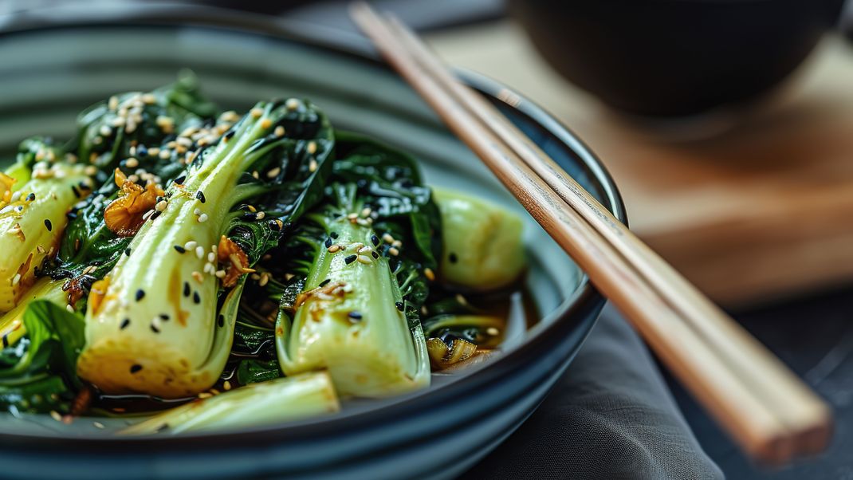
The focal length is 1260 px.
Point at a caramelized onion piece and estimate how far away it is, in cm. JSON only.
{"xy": [130, 206], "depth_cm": 40.2}
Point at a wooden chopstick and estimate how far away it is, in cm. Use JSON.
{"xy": [646, 265], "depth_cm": 34.2}
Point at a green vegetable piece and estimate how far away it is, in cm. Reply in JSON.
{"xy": [249, 406], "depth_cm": 35.1}
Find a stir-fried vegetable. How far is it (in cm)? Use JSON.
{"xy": [203, 255], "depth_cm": 38.2}
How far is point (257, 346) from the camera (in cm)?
39.3
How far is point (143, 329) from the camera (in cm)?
35.1
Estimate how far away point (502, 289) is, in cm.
47.2
